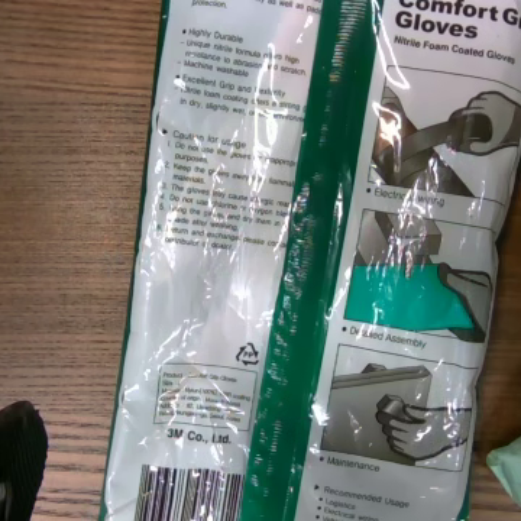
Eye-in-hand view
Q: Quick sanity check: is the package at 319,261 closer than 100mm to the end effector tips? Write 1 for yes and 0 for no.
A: 1
